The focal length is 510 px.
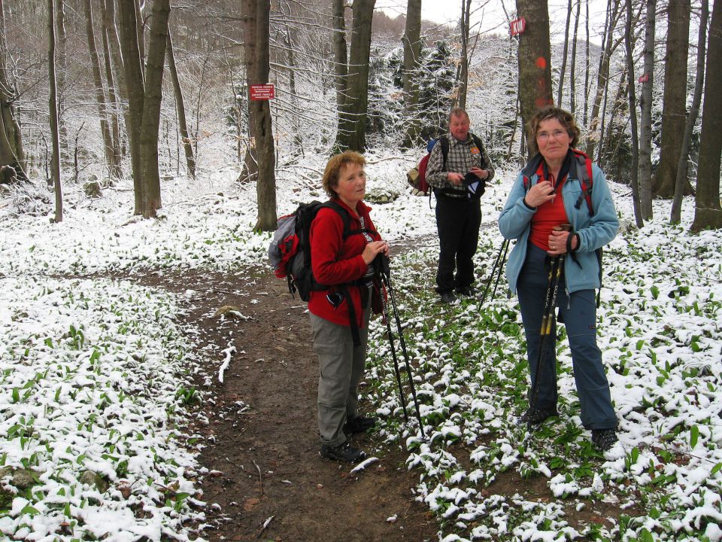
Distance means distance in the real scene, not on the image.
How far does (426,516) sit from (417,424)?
3.64 feet

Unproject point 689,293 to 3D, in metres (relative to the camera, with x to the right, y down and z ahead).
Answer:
(3.90, 0.26, 6.00)

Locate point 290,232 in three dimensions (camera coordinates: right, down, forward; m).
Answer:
(-0.55, -0.30, 3.97)

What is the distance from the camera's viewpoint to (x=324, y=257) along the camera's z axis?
3.79 meters

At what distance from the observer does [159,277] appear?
33.7ft

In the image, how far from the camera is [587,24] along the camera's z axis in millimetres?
22312

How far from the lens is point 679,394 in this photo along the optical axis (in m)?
4.07

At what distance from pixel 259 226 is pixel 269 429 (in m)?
7.98

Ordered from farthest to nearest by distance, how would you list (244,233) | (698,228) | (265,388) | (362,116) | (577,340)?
1. (362,116)
2. (244,233)
3. (698,228)
4. (265,388)
5. (577,340)

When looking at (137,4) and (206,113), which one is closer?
(137,4)

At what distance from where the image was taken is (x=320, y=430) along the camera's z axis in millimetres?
4379

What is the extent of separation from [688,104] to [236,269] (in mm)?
24075

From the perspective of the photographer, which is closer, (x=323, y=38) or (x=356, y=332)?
(x=356, y=332)

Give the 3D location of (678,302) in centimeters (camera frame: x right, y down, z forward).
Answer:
(364, 37, 580)

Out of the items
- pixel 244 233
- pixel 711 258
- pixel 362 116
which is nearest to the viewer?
pixel 711 258

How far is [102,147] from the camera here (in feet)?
99.6

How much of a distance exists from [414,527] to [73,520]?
2.20m

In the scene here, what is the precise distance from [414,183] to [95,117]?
81.5 ft

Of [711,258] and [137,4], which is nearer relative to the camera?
[711,258]

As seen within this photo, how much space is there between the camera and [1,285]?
30.5 feet

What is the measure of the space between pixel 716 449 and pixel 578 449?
0.87 metres

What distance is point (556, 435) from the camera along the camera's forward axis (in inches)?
158

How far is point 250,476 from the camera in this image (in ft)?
14.0
